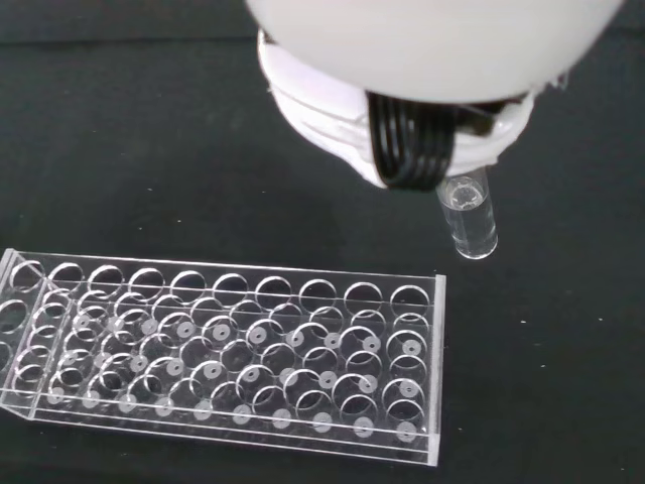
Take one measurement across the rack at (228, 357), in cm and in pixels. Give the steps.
True span: about 11.4 cm
Edge pixels: (215, 440), (225, 265)
Apparent span = sqrt((225 - 215)^2 + (440 - 265)^2) = 175 px
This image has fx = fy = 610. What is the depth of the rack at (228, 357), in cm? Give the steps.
Distance = focal length * true span / apparent span = 610 * 11.4 / 175 = 39.7 cm
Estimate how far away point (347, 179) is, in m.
0.44
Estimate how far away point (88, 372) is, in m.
0.39
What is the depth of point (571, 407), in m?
0.35
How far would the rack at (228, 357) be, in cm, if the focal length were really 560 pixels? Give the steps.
Distance = focal length * true span / apparent span = 560 * 11.4 / 175 = 36.5 cm
